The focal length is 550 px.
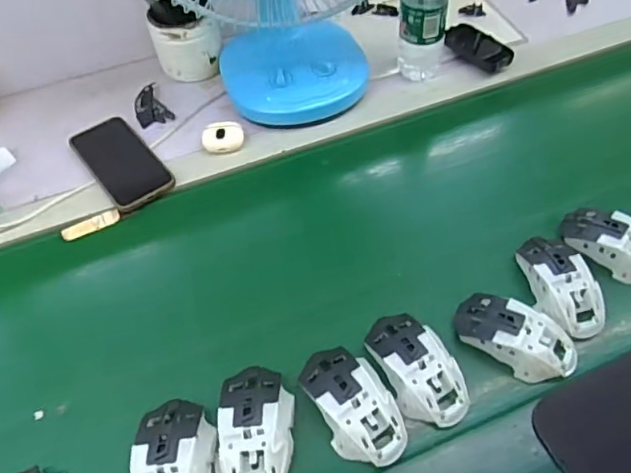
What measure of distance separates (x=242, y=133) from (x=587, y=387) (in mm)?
521

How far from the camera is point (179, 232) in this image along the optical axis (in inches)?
31.13

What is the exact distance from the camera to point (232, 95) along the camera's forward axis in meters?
0.752

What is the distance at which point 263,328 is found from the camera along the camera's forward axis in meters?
0.773

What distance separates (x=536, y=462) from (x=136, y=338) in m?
0.542

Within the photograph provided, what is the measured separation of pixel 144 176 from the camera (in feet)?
2.278

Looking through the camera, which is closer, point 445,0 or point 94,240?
point 445,0

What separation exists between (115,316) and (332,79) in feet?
1.440

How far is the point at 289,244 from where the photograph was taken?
77.8 cm

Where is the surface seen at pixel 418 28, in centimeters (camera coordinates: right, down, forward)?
(13.5, -27.3, 70.6)

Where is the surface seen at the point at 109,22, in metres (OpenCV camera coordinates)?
(-0.299, -0.311, 0.809)

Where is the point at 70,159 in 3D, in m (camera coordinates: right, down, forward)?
(-0.325, -0.103, 0.743)

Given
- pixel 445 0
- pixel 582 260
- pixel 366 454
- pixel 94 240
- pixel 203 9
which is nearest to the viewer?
pixel 366 454

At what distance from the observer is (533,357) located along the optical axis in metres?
0.496

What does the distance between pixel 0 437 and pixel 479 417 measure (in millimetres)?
609

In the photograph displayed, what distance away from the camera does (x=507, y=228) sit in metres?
0.639

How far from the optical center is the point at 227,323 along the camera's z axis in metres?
0.781

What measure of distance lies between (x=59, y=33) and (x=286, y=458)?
669 millimetres

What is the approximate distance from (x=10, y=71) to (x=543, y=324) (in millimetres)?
779

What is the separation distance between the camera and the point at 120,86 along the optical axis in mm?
819

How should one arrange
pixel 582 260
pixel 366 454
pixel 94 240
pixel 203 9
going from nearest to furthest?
1. pixel 366 454
2. pixel 582 260
3. pixel 203 9
4. pixel 94 240

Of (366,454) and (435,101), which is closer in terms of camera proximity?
(366,454)

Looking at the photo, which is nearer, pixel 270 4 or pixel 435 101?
pixel 270 4
